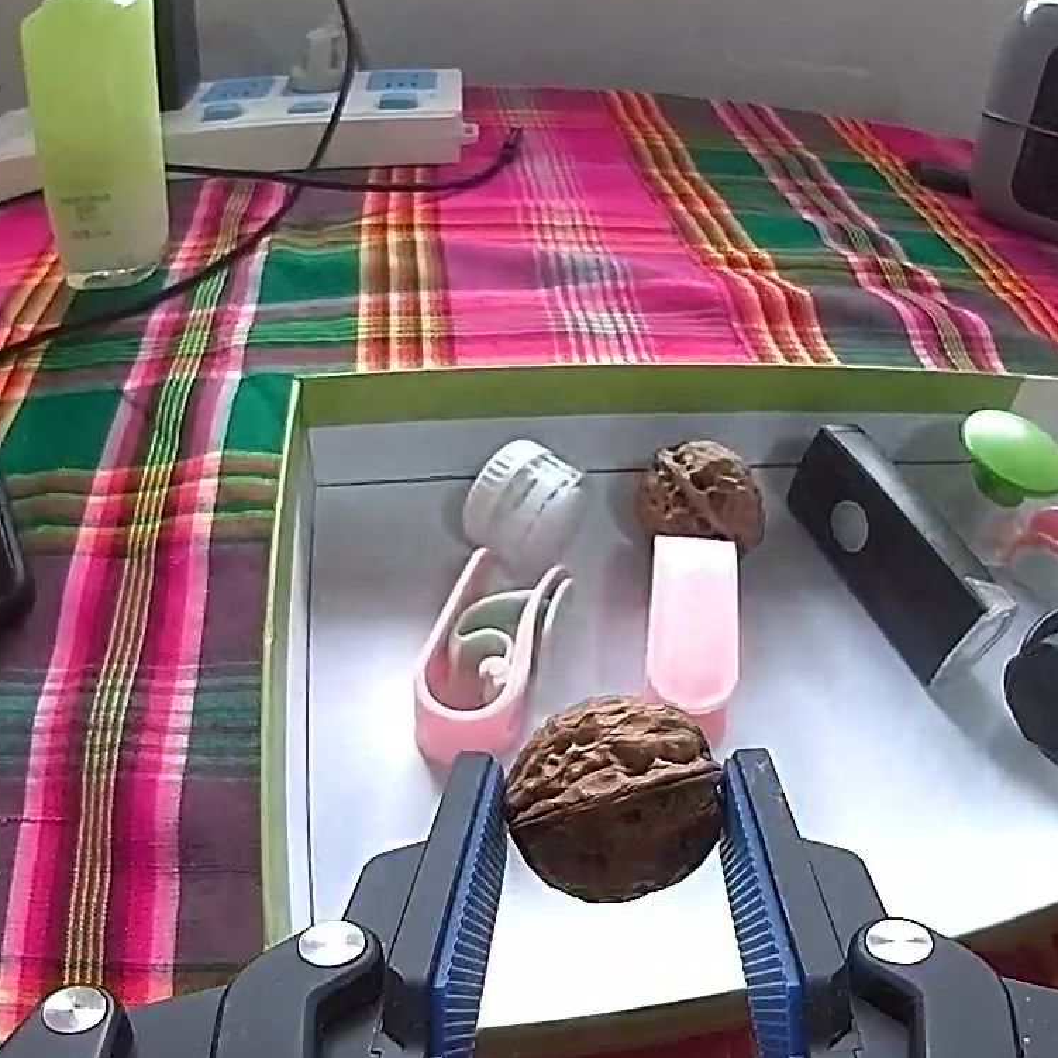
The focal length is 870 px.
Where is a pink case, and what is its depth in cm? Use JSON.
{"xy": [696, 636], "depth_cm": 17.0}
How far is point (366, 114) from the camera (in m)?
0.337
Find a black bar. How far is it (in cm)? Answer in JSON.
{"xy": [900, 565], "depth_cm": 19.7}
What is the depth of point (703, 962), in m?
0.147
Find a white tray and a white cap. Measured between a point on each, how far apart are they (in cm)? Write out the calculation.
White tray: at (893, 840), depth ~ 16.9 cm
White cap: at (523, 490), depth ~ 18.7 cm
Gap in the image plane ~ 10.8 cm
Depth gap = 18.7 - 16.9 = 1.8 cm
Distance = sqrt(gap in the image plane**2 + depth gap**2) = sqrt(10.8**2 + 1.8**2) = 10.9 cm
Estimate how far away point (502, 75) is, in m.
0.510
